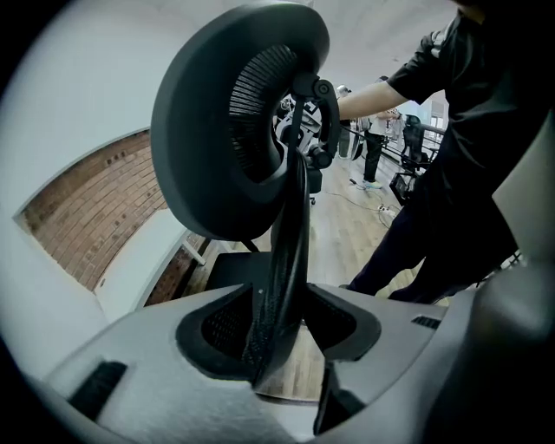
The estimated depth of the surface at [188, 253] from the camera is 125 cm.
Straight-line distance, the surface at [360, 187] to the surface at [389, 161]: 182 cm.
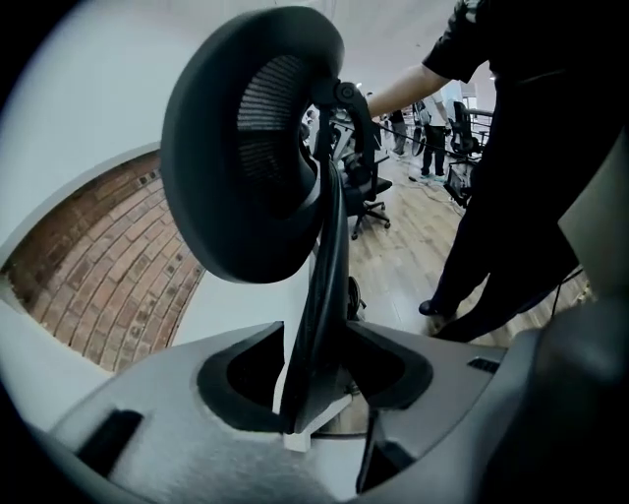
The estimated depth of the surface at [415, 268] from the camera is 109 cm.
Straight-line distance, the surface at [247, 286] to the surface at [380, 329]: 53 cm.
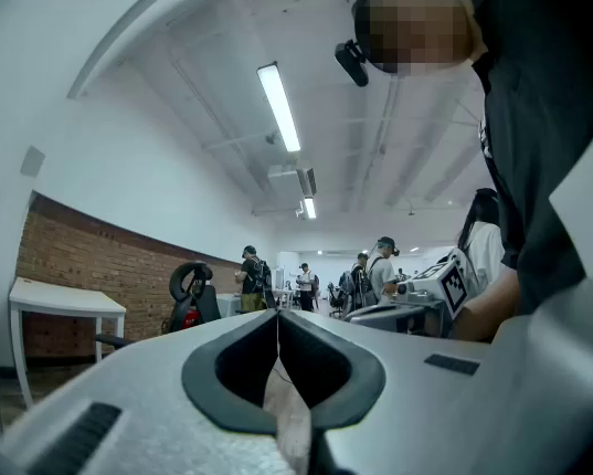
The estimated depth of the surface at [232, 232] from the camera is 327 cm.
Straight-line distance, the surface at [130, 155] to the surface at [266, 78]: 162 cm.
